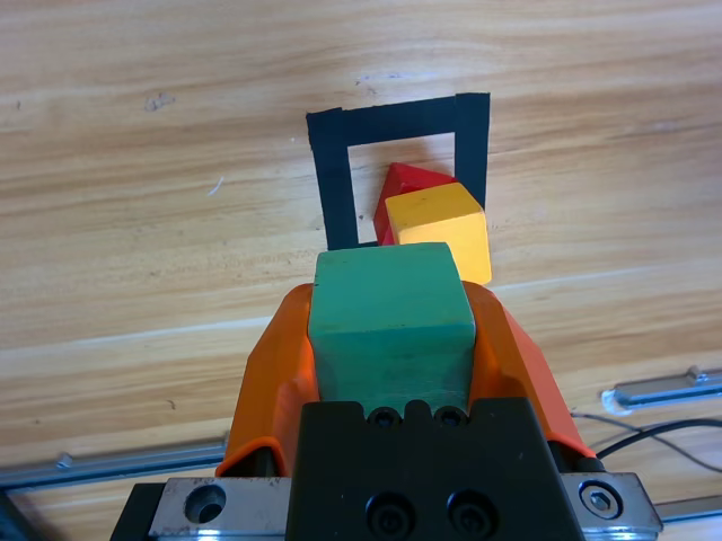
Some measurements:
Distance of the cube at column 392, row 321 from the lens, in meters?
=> 0.113 meters.
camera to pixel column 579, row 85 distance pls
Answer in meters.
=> 0.247 meters.
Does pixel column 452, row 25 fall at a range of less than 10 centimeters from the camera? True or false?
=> False.
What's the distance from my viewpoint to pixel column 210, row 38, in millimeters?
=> 221 millimeters.
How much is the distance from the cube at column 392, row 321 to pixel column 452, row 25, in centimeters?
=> 18.5 centimeters.
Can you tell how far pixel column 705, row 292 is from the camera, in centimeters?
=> 32.9 centimeters.
